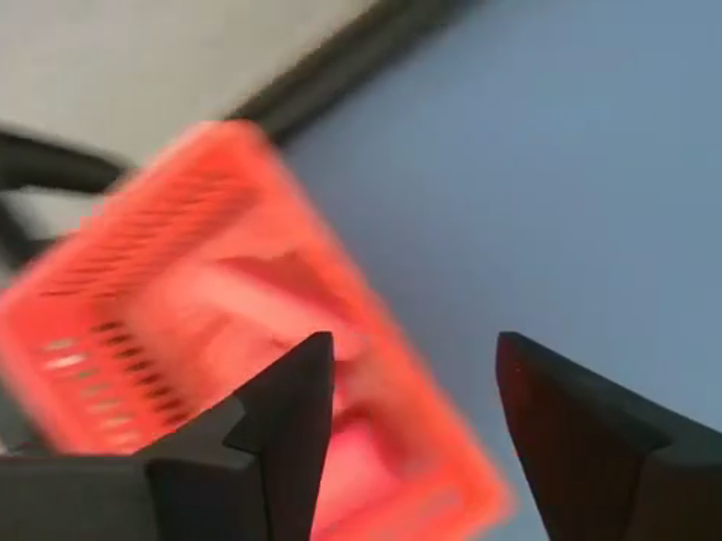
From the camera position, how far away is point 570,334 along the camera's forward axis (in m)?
0.197

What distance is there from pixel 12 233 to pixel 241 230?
8.8 cm

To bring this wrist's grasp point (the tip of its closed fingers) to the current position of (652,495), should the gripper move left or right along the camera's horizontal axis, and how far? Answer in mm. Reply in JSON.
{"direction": "right", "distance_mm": 21}

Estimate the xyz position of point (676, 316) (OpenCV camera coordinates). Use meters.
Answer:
(0.127, 0.018, 0.191)

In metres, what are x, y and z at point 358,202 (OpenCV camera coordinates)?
(-0.001, -0.028, 0.203)

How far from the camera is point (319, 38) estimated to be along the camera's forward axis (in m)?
0.191

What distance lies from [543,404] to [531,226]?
12.7 cm

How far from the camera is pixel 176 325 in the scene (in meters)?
0.214

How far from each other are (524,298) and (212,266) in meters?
0.130

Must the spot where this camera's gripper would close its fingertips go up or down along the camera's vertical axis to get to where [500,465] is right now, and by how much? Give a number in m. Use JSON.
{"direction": "down", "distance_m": 0.063}

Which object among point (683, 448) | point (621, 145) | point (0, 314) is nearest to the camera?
point (683, 448)

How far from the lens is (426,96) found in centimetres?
19.6

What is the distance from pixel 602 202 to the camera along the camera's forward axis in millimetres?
191

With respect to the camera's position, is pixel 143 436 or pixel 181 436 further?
pixel 143 436

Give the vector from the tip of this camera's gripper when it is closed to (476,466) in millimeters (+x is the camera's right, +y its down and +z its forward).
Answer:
(24, 42, 44)

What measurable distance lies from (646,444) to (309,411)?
49 mm

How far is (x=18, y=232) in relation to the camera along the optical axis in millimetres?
195

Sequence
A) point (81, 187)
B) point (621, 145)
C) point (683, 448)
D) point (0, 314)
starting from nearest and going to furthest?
point (683, 448) < point (0, 314) < point (621, 145) < point (81, 187)

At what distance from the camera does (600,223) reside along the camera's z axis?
0.630 ft

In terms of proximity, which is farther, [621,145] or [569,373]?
[621,145]

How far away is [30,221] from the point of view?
205mm

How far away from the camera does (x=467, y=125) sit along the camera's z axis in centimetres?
19.5

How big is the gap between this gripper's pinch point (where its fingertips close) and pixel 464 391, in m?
0.105

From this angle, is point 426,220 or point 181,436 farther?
point 426,220

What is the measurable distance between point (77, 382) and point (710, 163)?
0.826 ft

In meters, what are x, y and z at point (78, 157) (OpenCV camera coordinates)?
(-0.128, -0.052, 0.223)

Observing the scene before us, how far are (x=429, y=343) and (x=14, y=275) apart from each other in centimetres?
16.3
